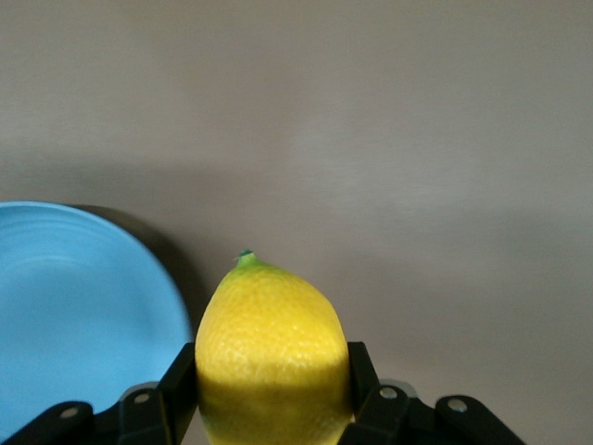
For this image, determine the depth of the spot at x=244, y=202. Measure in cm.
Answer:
25.6 cm
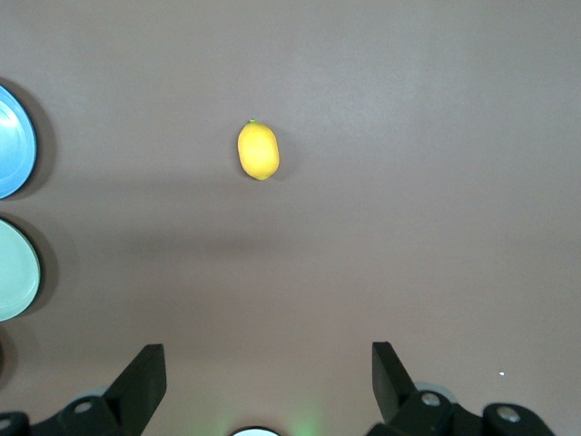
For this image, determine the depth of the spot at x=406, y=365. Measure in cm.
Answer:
66.0 cm
